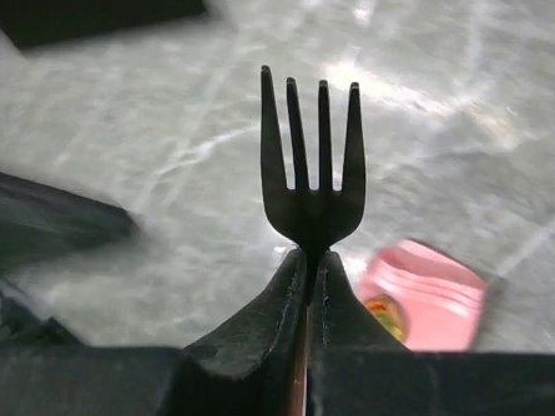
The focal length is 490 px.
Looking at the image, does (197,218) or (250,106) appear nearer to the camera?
(250,106)

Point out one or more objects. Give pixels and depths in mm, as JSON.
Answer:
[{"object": "fork", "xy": [314, 213], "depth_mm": 134}, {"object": "napkin", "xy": [428, 295], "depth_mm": 320}]

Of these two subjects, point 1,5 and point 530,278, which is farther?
point 530,278

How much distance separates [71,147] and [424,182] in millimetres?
417

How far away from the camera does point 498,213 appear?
0.320 metres

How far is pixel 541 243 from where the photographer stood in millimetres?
305

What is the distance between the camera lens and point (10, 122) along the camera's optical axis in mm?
657

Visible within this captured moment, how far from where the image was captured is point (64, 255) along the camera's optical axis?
0.342 feet

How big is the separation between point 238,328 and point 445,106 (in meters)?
0.297

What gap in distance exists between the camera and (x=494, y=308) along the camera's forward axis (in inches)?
12.71

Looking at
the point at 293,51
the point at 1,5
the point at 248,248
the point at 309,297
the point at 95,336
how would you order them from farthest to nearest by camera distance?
the point at 95,336, the point at 248,248, the point at 293,51, the point at 1,5, the point at 309,297

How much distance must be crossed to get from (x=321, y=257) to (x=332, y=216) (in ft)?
0.040

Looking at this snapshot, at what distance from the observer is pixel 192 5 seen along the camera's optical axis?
0.159 m

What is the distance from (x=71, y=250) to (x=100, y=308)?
0.492 metres

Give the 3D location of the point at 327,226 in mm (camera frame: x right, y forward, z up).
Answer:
(14, 135, -5)

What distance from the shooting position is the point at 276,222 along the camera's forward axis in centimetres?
13.5

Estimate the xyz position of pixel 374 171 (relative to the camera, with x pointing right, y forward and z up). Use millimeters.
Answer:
(75, 372, 28)

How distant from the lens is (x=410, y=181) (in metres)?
0.356
